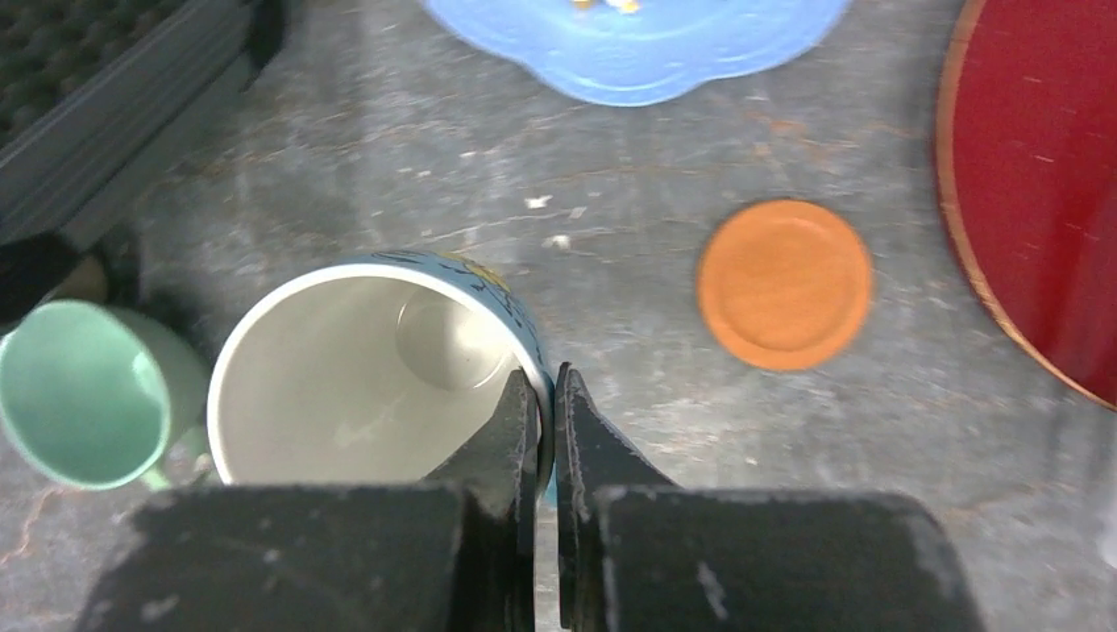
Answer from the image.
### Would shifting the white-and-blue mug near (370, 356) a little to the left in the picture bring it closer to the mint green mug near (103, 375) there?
yes

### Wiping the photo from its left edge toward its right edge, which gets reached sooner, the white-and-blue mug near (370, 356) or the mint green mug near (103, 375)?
the mint green mug

